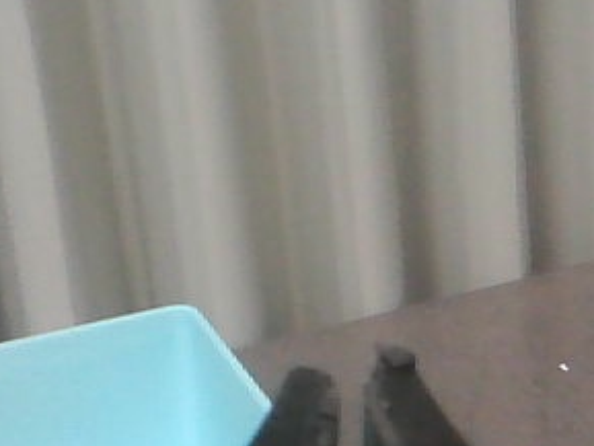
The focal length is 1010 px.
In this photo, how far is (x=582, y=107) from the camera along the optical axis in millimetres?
845

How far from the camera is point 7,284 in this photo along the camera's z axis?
72.7 cm

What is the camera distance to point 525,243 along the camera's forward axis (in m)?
0.847

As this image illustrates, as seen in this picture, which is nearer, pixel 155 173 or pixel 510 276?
pixel 155 173

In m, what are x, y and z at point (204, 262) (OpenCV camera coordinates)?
(-0.069, 0.029, 0.768)

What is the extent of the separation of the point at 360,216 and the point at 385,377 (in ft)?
2.285

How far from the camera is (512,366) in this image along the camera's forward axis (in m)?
0.700

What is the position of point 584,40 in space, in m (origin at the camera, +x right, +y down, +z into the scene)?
(0.239, -0.152, 0.830)

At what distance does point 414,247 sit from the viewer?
82.9 centimetres

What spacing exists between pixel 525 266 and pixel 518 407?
23.4 centimetres

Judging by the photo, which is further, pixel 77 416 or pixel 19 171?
pixel 19 171

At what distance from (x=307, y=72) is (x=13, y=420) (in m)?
0.349

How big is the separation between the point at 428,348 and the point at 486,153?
0.591 ft

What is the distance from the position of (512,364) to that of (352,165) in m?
0.202

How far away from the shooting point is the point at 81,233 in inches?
28.90

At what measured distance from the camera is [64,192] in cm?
72.4

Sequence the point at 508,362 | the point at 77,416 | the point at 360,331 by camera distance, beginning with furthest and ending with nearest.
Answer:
the point at 360,331, the point at 508,362, the point at 77,416

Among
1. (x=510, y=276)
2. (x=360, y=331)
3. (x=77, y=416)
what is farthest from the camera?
(x=510, y=276)

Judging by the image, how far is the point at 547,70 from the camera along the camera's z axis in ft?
2.705

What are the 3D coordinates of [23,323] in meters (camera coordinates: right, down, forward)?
(-0.194, 0.071, 0.736)

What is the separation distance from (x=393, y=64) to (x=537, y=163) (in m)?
0.157

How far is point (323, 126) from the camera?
2.550 ft

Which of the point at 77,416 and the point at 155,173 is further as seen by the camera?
the point at 155,173
